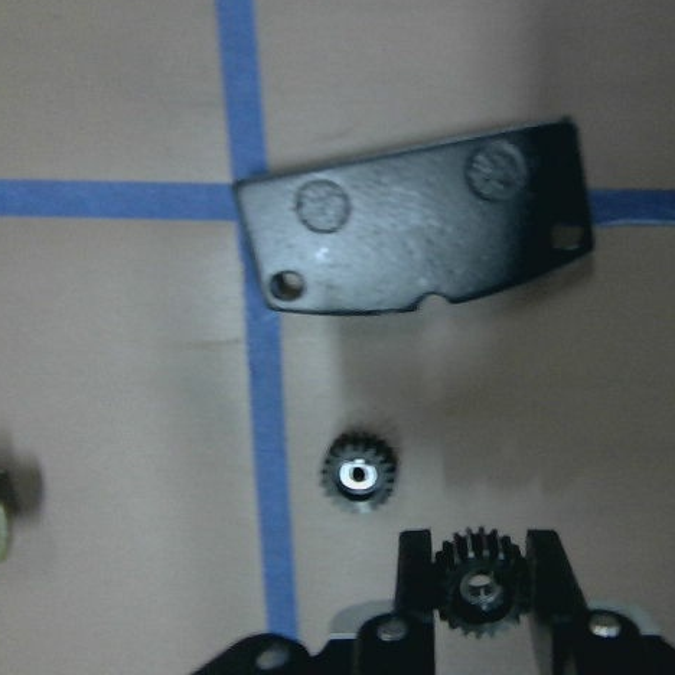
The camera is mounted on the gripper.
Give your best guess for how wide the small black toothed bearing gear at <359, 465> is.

Approx. 2.1cm.

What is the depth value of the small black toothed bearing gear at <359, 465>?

Approx. 19.0cm.

